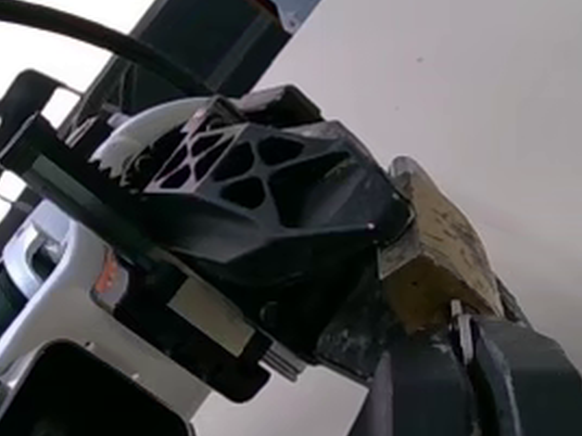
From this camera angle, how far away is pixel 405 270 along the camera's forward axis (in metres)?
0.11

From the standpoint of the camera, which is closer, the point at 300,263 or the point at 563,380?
the point at 563,380

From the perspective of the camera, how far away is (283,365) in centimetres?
19.1

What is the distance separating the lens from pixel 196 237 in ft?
0.51

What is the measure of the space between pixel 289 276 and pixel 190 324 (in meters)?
0.04

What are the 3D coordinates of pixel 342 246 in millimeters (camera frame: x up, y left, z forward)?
(-4, -8, 127)

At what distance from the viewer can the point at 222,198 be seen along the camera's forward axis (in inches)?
5.65

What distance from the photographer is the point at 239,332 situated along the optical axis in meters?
0.18

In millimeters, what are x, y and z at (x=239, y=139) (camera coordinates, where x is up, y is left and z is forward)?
(13, 8, 146)

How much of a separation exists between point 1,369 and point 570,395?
5.53 inches

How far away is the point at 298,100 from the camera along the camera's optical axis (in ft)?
0.58

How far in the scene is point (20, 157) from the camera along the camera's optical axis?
0.16 metres

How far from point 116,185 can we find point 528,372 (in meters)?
0.11

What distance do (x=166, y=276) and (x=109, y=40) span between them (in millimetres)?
71

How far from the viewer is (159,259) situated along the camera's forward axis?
0.557 ft

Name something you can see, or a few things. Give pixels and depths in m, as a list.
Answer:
- padlock (439, 250): 0.115 m
